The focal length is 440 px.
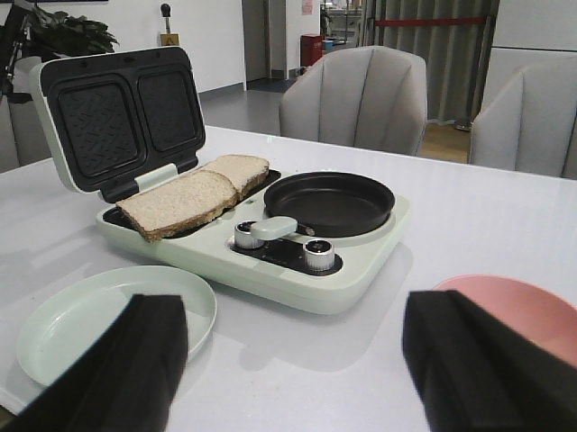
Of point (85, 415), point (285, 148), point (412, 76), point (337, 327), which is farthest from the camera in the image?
point (412, 76)

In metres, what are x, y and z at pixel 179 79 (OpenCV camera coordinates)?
(-0.165, -0.196, 0.692)

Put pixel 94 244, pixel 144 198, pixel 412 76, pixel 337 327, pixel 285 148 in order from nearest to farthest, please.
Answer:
pixel 337 327, pixel 144 198, pixel 94 244, pixel 285 148, pixel 412 76

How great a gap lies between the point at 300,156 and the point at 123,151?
42.0cm

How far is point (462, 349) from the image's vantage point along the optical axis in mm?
79

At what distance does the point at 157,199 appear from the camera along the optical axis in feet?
1.85

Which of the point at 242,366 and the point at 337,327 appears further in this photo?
the point at 337,327

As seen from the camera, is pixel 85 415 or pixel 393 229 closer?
pixel 85 415

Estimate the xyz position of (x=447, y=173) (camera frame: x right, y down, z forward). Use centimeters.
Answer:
(30.4, -6.1, 84.0)

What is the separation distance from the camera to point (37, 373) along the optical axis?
38.9 cm

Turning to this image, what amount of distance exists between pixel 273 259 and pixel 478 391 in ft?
1.28

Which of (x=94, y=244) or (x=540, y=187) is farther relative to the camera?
(x=540, y=187)

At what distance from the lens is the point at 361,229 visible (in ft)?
1.62

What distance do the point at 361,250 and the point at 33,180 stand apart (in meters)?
0.67

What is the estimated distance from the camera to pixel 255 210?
1.868 feet

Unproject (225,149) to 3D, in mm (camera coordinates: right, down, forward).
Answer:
(-135, -125, 992)

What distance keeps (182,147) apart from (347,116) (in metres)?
0.86

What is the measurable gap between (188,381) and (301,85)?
1187 millimetres

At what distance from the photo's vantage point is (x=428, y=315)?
8.9cm

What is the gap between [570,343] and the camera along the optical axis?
37.2cm

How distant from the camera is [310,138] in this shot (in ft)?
4.88

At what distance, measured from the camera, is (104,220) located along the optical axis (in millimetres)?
556

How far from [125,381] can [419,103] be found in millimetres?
1283
